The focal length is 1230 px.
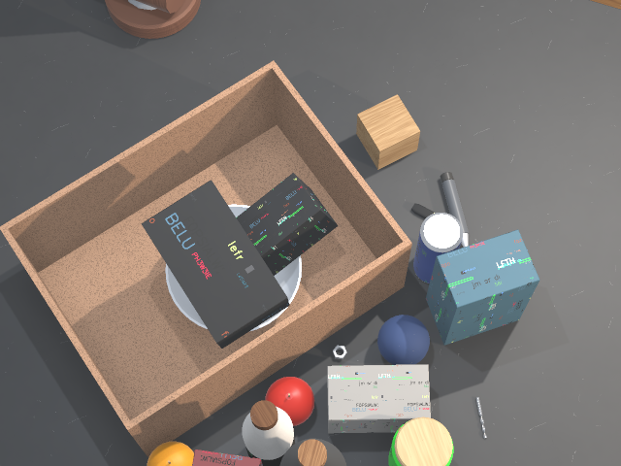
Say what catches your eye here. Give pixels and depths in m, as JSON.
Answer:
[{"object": "bottle", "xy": [268, 433], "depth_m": 1.374}, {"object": "box", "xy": [481, 286], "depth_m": 1.458}]

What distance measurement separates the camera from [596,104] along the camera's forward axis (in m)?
1.728

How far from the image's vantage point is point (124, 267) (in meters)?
1.648

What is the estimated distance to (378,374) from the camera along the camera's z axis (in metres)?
1.513

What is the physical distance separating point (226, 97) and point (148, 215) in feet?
0.725

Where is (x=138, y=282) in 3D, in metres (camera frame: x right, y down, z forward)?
(-0.229, 0.065, 1.641)

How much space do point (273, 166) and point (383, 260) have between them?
293 millimetres

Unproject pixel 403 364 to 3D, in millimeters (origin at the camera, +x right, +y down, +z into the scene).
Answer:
(117, 167, 1560)

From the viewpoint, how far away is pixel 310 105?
5.683ft

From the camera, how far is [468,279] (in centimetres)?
146.2

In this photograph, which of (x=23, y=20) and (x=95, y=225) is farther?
(x=23, y=20)

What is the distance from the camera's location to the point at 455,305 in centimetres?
145.4

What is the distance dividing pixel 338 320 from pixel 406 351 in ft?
0.317

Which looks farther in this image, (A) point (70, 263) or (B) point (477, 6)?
(B) point (477, 6)

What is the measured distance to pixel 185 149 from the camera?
1.606 m

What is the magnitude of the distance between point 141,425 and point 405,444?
0.310m

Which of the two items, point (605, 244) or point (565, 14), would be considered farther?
point (565, 14)

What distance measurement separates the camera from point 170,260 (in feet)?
4.757
